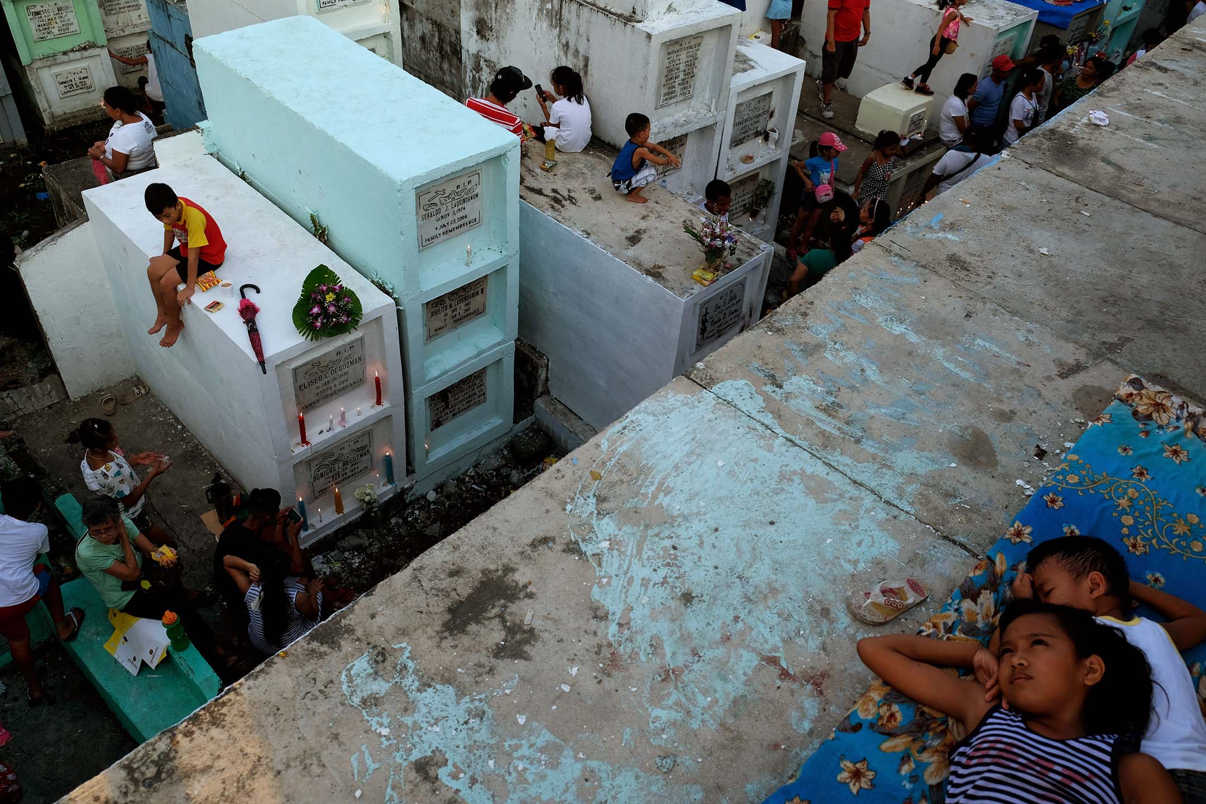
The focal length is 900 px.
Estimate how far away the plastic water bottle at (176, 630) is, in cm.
536.3
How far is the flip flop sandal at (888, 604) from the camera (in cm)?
350.2
